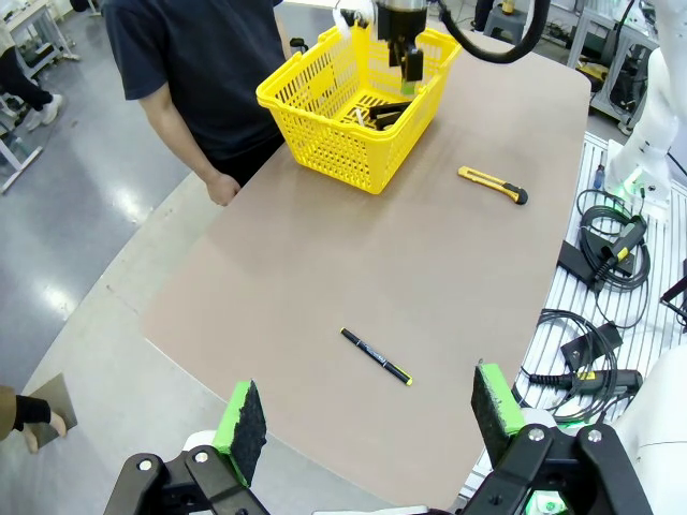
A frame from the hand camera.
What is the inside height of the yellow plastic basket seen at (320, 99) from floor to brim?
Approximately 18.1 cm.

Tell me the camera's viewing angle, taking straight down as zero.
Approximately 30 deg.

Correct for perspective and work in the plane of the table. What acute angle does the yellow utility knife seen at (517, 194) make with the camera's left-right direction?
Approximately 34 deg.

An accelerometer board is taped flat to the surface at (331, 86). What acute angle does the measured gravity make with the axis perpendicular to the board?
Approximately 83 deg.

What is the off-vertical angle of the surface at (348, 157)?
Approximately 8 deg.

